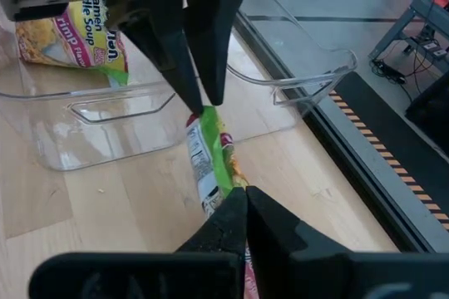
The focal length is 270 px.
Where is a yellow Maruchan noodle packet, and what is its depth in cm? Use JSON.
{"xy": [68, 40], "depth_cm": 26.4}
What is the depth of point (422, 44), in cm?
218.6
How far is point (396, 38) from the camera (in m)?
2.27
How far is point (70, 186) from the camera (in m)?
0.24
